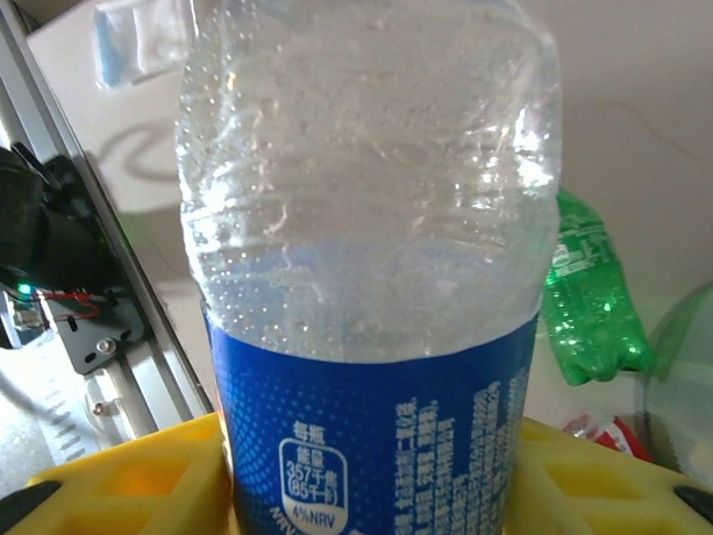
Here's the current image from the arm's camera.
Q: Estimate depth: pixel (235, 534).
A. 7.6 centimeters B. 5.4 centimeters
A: A. 7.6 centimeters
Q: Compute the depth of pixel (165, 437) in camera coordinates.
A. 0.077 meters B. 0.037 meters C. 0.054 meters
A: A. 0.077 meters
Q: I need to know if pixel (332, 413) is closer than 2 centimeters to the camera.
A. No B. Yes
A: A. No
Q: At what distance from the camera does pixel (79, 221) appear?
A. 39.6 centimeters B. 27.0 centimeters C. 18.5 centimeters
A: A. 39.6 centimeters
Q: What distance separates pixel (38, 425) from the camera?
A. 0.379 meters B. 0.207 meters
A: A. 0.379 meters
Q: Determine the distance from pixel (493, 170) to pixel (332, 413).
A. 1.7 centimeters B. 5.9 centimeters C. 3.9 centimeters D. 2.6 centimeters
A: C. 3.9 centimeters
